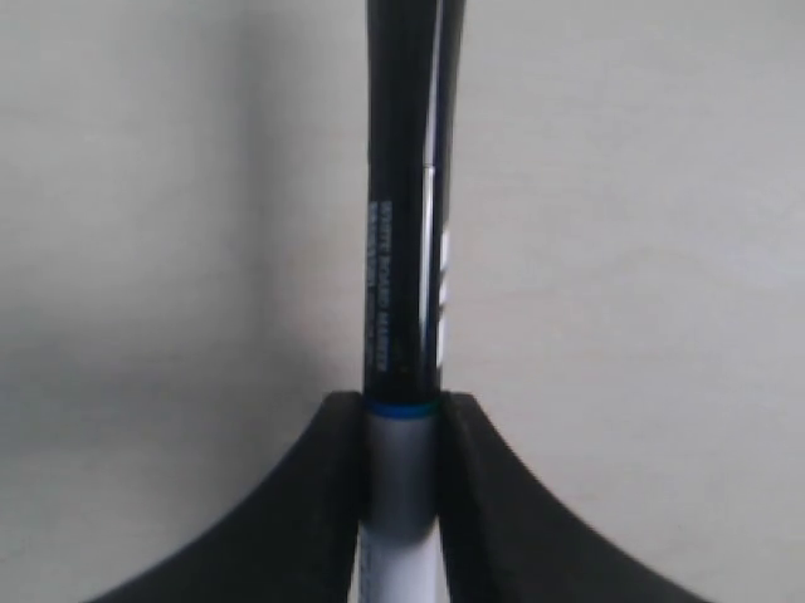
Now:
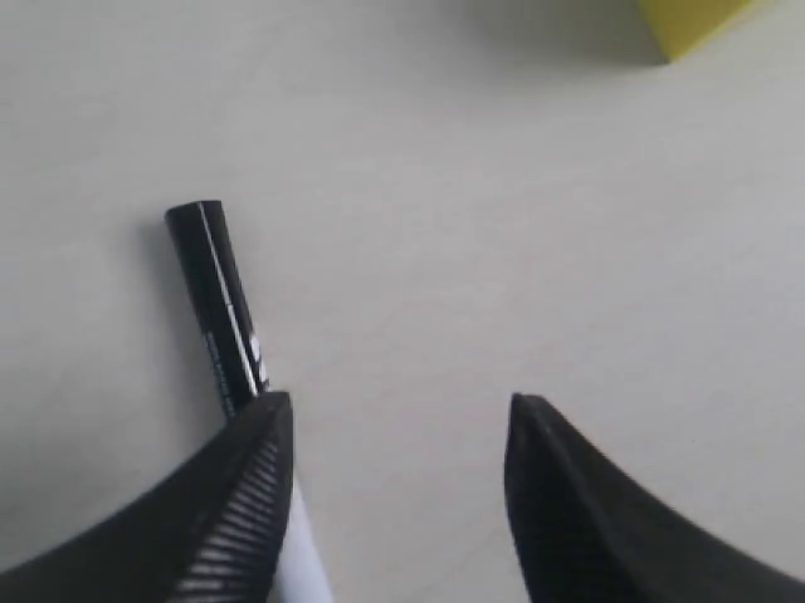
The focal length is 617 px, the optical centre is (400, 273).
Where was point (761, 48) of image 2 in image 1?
out of view
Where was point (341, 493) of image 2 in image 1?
hidden
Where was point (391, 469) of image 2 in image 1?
[540, 440]
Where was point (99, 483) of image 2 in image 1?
[172, 341]
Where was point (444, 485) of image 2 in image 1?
[597, 479]
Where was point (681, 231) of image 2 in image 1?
out of view
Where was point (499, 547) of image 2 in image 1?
hidden
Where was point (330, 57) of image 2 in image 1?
out of view
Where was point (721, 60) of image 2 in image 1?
out of view
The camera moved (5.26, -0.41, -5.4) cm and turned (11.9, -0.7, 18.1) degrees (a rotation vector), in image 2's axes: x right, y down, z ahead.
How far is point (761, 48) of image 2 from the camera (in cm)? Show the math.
In image 1: out of view, so can't triangulate
Depth by eye ~ 19.1 cm
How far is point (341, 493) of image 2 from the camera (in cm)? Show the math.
In image 1: hidden, so can't triangulate
Depth by eye ~ 19.0 cm
